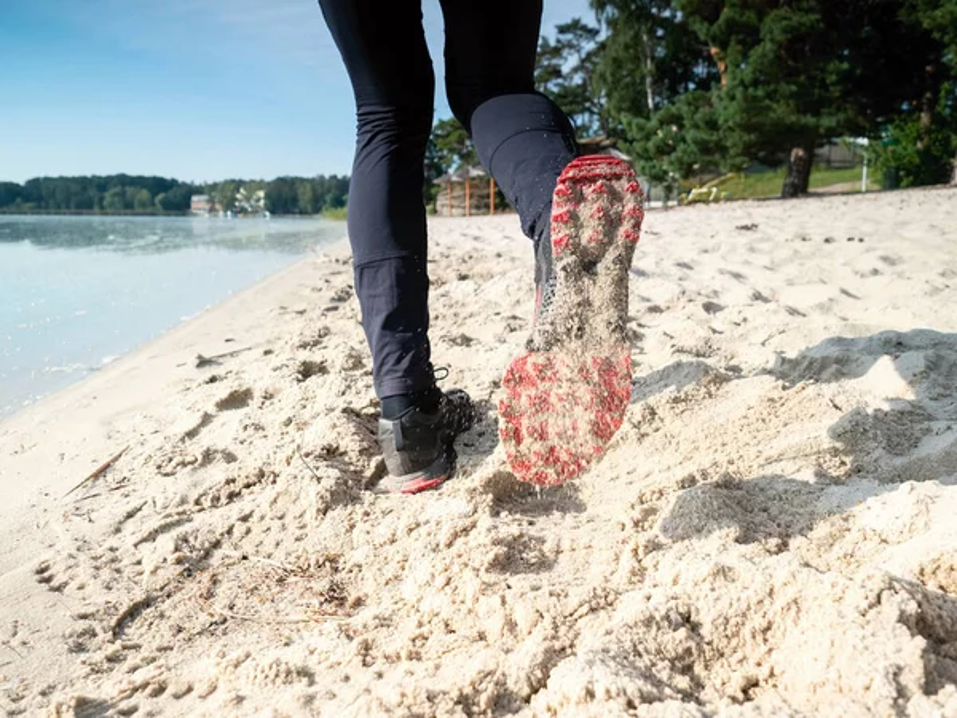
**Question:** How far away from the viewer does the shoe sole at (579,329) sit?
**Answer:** 84.9 centimeters.

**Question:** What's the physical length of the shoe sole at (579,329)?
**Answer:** 28.0 centimeters.

